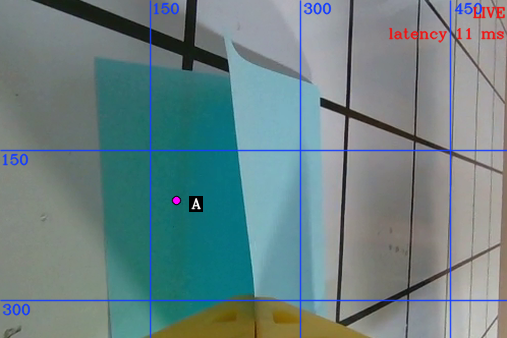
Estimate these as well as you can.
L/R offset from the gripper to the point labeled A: Left 2 centimeters.
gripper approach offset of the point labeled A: 3 centimeters.
